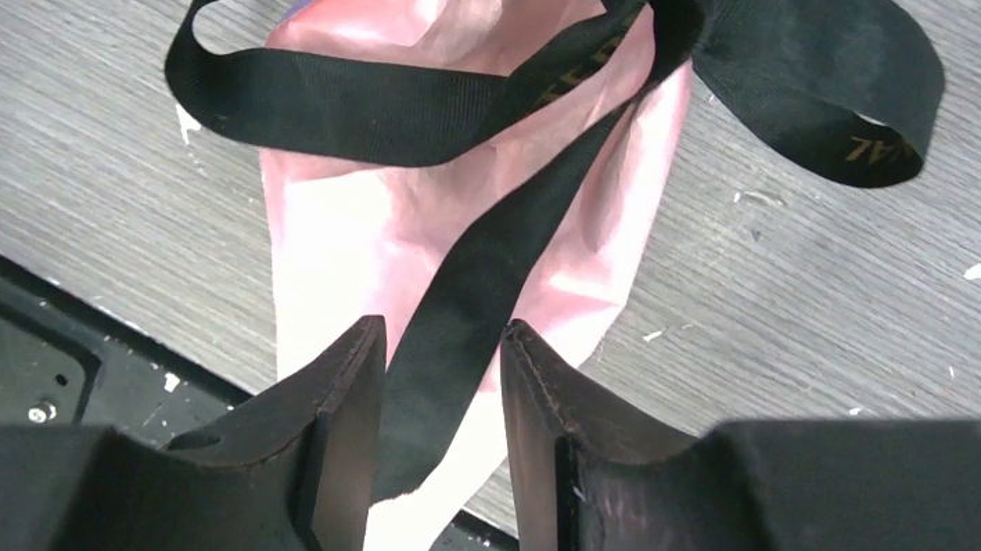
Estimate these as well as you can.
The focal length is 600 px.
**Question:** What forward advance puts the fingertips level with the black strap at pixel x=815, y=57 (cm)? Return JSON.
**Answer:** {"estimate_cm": 2.5}

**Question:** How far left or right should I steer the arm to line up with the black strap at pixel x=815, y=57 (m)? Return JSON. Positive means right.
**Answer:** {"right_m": 0.076}

